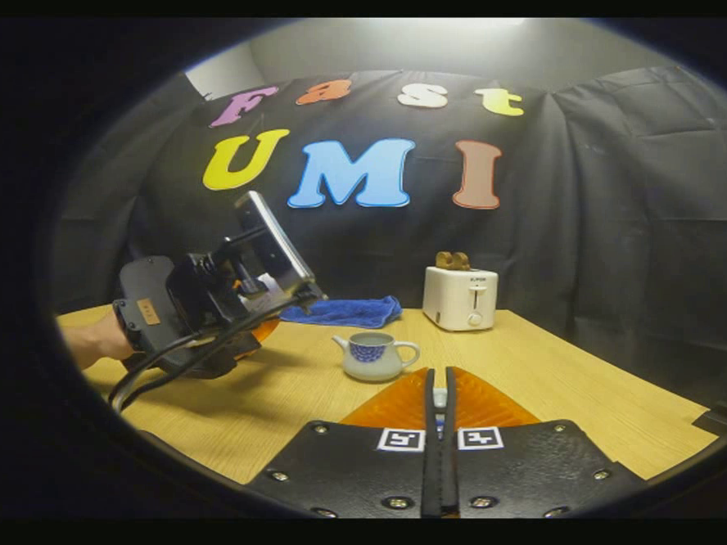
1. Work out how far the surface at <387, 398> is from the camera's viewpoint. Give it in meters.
It's 0.102m away.
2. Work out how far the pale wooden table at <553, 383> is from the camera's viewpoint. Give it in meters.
It's 0.241m away.
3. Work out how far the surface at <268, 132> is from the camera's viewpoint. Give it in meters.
It's 0.795m away.
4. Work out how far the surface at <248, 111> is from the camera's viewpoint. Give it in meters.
It's 0.806m away.
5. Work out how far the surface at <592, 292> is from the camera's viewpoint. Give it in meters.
It's 0.471m away.
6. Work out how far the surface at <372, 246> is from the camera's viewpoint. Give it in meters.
It's 0.732m away.
